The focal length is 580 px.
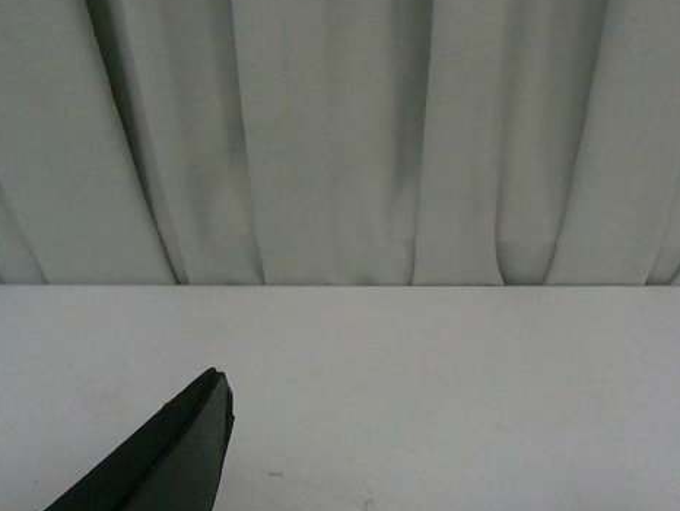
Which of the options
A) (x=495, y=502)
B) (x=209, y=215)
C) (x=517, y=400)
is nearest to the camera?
(x=495, y=502)

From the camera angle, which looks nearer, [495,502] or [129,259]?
[495,502]

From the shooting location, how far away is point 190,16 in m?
0.43

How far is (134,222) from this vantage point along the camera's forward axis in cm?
54.3

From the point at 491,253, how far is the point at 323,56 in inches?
9.18

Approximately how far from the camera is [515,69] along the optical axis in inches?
16.67

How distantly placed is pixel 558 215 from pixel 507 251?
58 millimetres

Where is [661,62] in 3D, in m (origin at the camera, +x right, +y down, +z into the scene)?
(0.231, -0.139, 0.394)

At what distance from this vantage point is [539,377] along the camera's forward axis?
1.503ft

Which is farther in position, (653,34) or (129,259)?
(129,259)

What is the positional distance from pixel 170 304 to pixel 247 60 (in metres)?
0.26

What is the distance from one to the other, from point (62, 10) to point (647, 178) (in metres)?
0.46

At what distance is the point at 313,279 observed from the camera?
1.871ft

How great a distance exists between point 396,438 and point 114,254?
326 mm

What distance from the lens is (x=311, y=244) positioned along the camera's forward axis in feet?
1.76

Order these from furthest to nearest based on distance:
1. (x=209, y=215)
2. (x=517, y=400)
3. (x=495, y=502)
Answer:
1. (x=209, y=215)
2. (x=517, y=400)
3. (x=495, y=502)

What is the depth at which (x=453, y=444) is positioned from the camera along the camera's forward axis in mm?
408

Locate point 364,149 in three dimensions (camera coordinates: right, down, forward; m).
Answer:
(0.020, -0.086, 0.472)

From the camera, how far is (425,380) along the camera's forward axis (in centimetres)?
46.5

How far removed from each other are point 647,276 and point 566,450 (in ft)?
0.74

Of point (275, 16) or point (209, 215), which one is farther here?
point (209, 215)

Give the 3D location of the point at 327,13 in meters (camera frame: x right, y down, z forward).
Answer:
(-0.008, -0.169, 0.403)

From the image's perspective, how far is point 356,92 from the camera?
0.44 m
